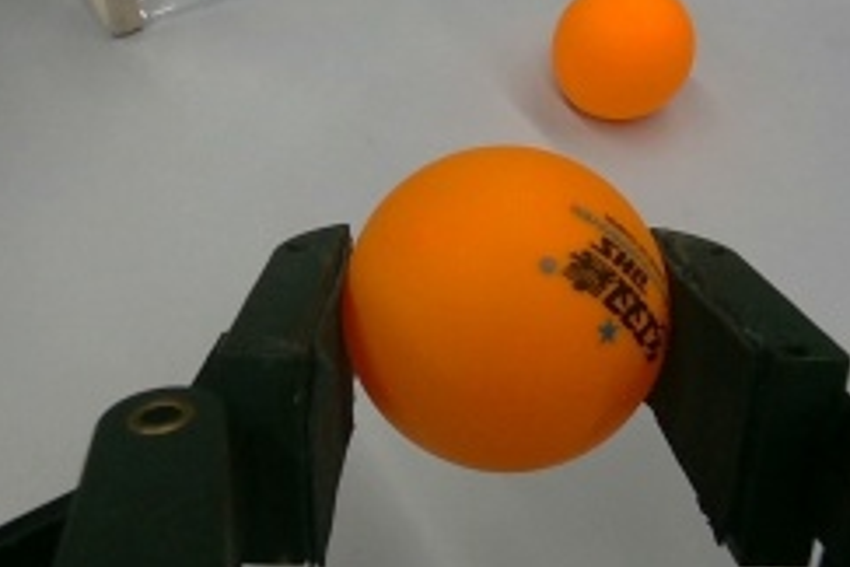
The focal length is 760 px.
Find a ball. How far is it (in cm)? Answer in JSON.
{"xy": [624, 26], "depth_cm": 20.3}
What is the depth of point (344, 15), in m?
0.248
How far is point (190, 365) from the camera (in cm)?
17.7
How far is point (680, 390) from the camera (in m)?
0.087
